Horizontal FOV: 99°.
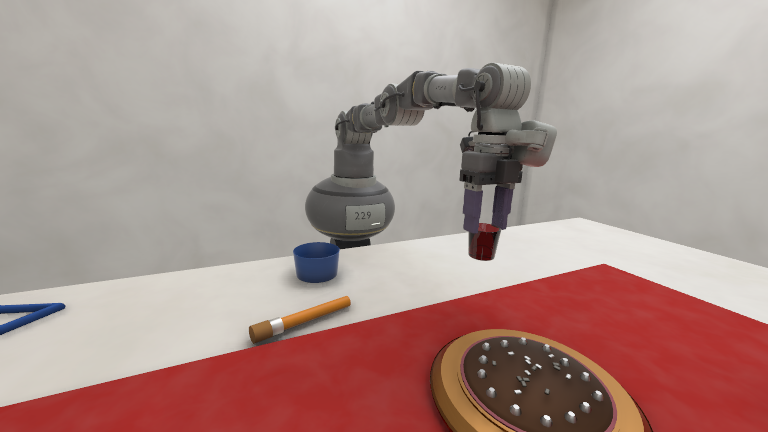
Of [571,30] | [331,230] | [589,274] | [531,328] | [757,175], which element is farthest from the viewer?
[571,30]

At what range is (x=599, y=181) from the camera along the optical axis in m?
2.458

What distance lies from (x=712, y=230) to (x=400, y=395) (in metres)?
2.418

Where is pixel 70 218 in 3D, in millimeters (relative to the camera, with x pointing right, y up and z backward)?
(-1608, -13, -1684)

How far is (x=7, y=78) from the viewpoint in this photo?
1.465 meters

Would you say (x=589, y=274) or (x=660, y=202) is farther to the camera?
(x=660, y=202)

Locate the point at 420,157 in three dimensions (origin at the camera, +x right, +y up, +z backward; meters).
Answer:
(0.278, 0.445, -2.498)

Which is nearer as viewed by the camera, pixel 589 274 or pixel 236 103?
pixel 589 274

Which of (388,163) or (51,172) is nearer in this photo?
(51,172)

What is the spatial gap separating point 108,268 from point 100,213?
0.313 metres

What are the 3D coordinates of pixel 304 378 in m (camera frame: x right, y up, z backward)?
(-0.103, -0.210, -0.424)

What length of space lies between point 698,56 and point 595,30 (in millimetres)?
712

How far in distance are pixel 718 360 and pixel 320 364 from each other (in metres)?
0.584

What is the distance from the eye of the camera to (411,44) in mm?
2242

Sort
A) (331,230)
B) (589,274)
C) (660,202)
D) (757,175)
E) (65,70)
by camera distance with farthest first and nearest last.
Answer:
(660,202), (757,175), (65,70), (331,230), (589,274)

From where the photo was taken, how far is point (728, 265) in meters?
0.873

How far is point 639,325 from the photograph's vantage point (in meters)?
0.569

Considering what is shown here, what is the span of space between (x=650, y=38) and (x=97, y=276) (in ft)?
11.801

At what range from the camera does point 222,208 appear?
198.4 centimetres

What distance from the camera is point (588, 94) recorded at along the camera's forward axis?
8.128ft

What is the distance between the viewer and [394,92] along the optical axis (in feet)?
2.520

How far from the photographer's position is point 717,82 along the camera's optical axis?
183.5 cm

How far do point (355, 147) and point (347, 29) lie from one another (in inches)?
51.16
